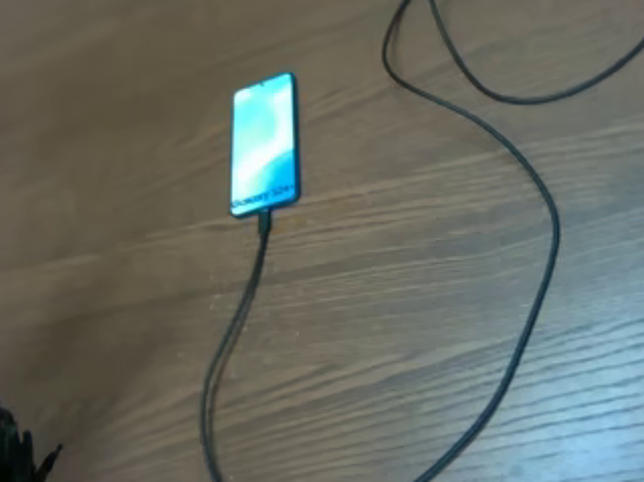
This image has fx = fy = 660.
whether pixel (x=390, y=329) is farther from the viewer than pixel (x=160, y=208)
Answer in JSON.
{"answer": false}
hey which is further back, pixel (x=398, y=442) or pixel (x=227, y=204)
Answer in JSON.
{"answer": "pixel (x=227, y=204)"}
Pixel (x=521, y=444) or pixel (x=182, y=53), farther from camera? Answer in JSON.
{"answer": "pixel (x=182, y=53)"}
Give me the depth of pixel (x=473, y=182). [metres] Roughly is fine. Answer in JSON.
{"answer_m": 0.55}
